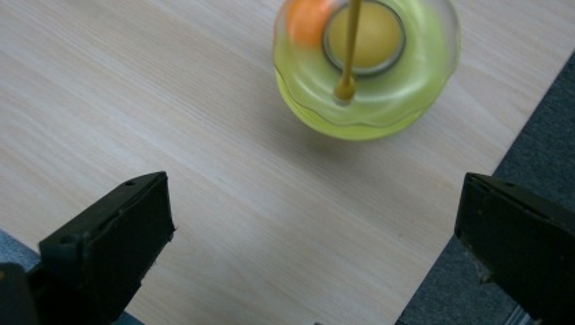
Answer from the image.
The toy at (366, 68) lies at roughly 13.0 cm from the camera.
From the viewpoint of this photo, pixel (271, 153) is 19.2 cm away.
distance from the toy at (366, 68) to pixel (238, 188) is roughly 11.0 cm
From the viewpoint of this photo, pixel (545, 76) is 18.1 cm away.
As the crow flies, pixel (415, 130) to pixel (545, 76) is 8.5 cm.
Measured in 3D, the distance from pixel (271, 153) to pixel (157, 37) is 10.9 cm.
Pixel (157, 37) sits 19.5 cm from the camera.
Relative to the camera, pixel (415, 130) sits at a depth of 18.6 cm.
